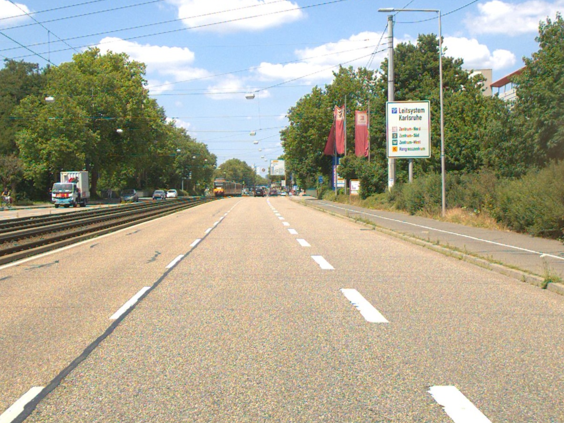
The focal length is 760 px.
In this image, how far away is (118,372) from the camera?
6.27m

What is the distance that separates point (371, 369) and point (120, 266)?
886cm

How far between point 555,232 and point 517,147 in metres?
21.1

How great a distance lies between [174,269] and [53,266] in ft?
7.64

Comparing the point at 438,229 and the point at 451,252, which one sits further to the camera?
the point at 438,229

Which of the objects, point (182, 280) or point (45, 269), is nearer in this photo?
point (182, 280)

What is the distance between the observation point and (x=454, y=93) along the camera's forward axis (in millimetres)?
59121

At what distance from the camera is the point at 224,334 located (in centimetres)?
789

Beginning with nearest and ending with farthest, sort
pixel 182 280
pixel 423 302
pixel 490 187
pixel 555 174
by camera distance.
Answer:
pixel 423 302 < pixel 182 280 < pixel 555 174 < pixel 490 187

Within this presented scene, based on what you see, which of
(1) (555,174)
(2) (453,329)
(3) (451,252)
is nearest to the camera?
(2) (453,329)

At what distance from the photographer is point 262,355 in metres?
6.91

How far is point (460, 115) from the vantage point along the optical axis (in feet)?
177

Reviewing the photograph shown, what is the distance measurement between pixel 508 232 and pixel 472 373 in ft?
53.6

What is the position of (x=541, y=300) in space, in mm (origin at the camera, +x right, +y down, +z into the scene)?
(3553, 1165, 10588)

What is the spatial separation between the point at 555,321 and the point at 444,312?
128 centimetres

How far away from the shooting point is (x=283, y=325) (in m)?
8.43

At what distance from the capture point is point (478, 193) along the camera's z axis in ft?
96.3

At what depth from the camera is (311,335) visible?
805 cm

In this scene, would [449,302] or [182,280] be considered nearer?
[449,302]

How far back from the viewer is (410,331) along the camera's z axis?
323 inches

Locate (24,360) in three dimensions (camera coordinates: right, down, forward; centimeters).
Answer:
(-220, 122, 655)

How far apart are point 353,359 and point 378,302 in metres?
3.30

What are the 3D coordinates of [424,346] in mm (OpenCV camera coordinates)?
(1368, 1228, 7387)
